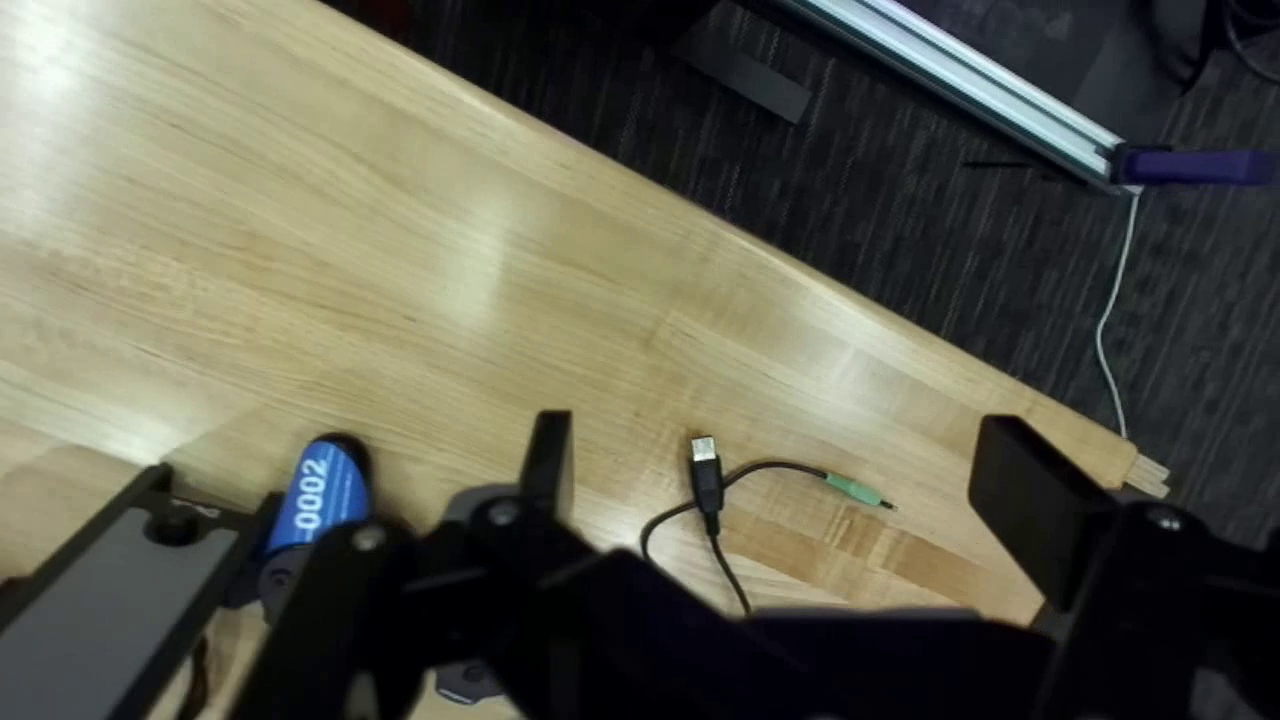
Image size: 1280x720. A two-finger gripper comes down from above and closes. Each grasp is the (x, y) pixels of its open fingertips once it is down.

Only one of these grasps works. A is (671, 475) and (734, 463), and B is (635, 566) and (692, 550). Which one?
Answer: A

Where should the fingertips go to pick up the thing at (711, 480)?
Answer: [[681, 525], [739, 510]]

